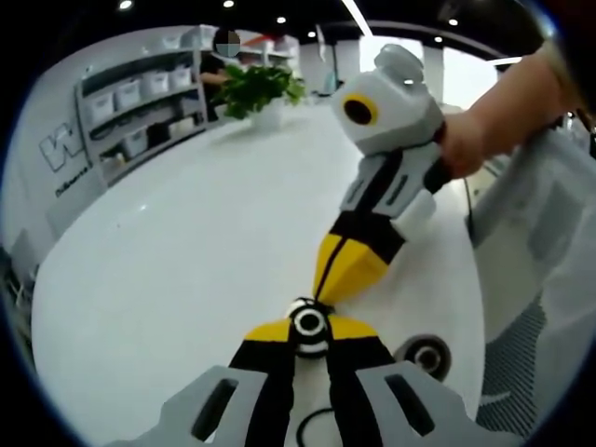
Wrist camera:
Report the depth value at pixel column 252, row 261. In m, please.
0.194 metres
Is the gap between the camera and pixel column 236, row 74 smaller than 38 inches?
yes
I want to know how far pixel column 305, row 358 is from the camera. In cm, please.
11.8 centimetres
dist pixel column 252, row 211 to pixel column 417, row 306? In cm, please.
22.6 centimetres
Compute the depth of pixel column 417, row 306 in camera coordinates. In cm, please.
13.7 centimetres
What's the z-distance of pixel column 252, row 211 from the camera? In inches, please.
10.3 inches
